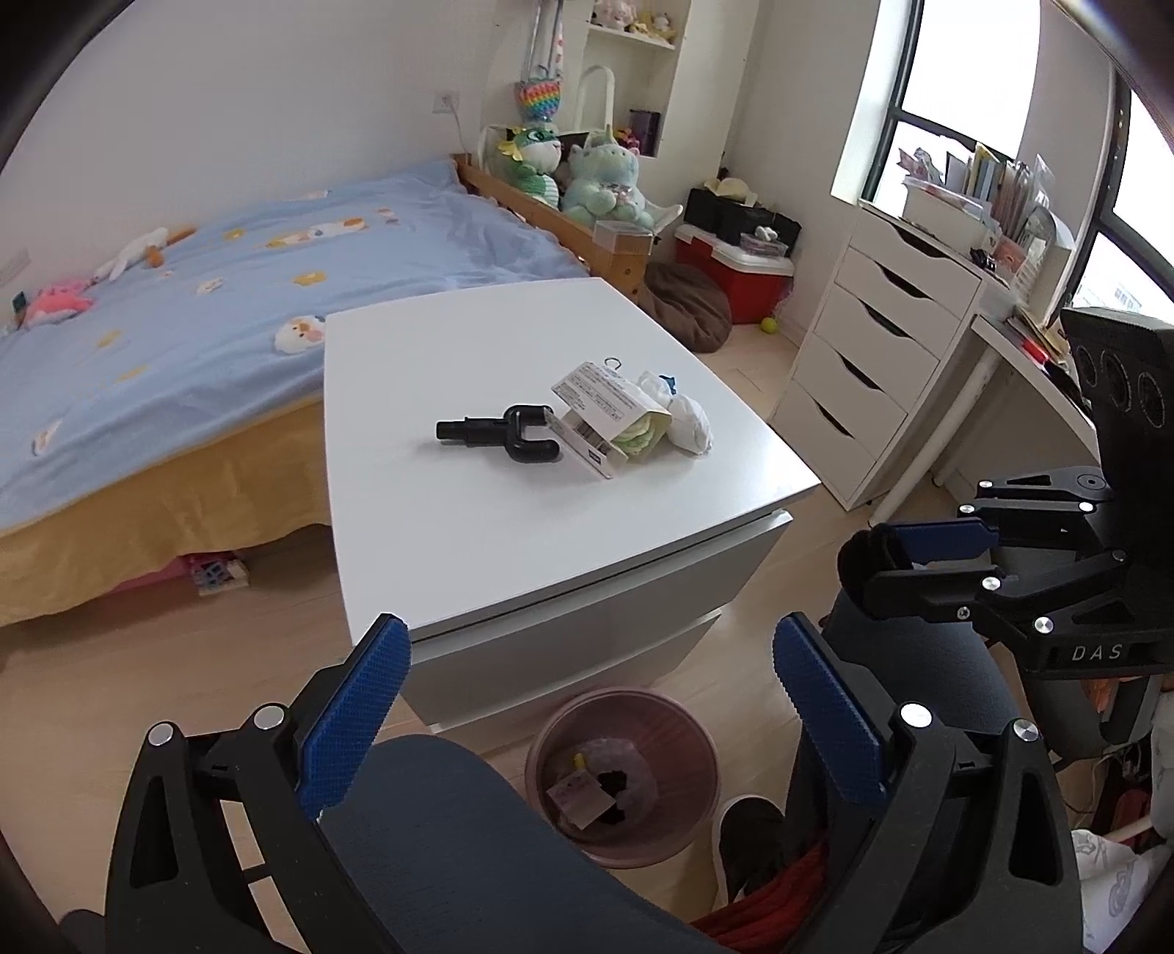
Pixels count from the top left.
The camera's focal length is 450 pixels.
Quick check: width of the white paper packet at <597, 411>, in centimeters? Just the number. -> 7.9
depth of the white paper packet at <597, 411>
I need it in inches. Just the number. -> 11.2
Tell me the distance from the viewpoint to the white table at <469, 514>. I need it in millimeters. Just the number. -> 265
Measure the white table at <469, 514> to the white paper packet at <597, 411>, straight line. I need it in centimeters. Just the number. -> 10.2
